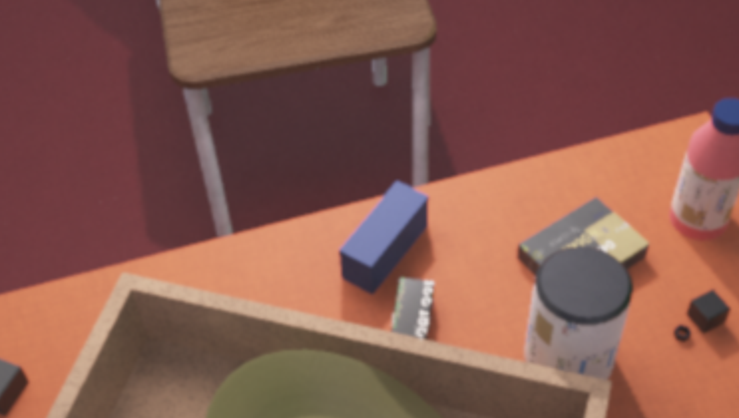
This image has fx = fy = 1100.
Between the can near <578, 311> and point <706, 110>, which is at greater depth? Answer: point <706, 110>
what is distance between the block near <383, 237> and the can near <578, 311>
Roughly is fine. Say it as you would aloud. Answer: two hundred six millimetres
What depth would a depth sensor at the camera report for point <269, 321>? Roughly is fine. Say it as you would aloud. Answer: eight hundred sixty-seven millimetres
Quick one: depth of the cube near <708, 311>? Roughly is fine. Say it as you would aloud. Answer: nine hundred eighteen millimetres
